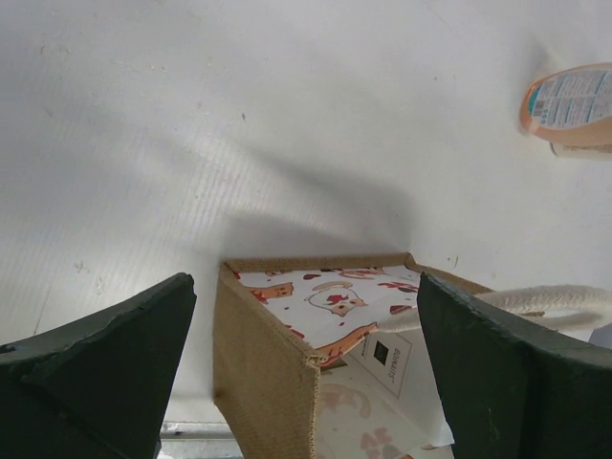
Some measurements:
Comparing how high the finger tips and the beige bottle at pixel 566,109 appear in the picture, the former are lower.
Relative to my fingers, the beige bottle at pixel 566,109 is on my right.
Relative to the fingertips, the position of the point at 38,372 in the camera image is lower.
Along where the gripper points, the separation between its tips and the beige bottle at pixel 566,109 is 28.8 cm.
